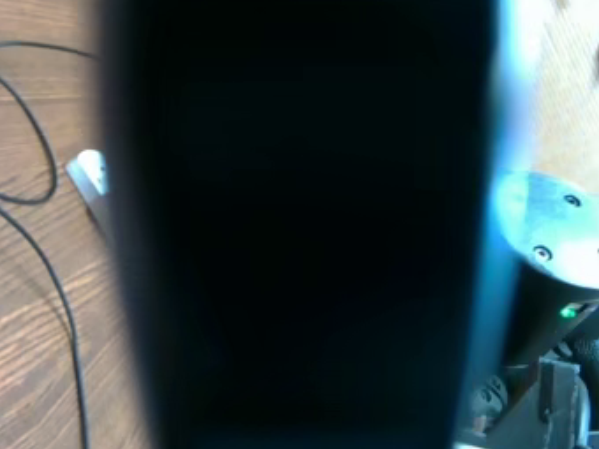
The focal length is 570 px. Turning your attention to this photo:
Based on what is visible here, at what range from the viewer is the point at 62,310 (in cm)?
57.4

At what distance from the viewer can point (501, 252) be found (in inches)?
7.82

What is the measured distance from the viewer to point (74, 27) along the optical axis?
869 mm

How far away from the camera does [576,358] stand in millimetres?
251

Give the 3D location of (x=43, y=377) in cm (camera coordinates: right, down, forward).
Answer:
(-23.0, 13.8, 51.3)

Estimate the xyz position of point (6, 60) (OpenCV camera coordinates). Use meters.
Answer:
(-0.346, -0.193, 0.676)

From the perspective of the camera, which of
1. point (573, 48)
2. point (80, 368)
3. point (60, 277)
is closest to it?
point (80, 368)

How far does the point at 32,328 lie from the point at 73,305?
65 millimetres

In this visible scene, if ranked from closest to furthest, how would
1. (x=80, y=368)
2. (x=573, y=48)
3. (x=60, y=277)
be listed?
(x=80, y=368), (x=60, y=277), (x=573, y=48)

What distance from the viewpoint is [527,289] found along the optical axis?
199mm

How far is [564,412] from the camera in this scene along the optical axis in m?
0.242

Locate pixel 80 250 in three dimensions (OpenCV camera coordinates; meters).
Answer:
(-0.243, 0.029, 0.638)

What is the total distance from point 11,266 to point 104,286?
0.126 meters

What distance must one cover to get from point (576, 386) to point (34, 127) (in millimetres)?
630

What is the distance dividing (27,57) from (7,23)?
0.150ft

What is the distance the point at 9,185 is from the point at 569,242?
0.552 meters

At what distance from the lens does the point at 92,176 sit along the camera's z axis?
684mm

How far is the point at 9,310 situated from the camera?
1.683 ft

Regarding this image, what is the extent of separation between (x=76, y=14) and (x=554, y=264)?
2.907ft

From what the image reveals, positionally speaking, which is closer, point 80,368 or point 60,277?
point 80,368

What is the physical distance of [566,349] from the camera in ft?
0.812
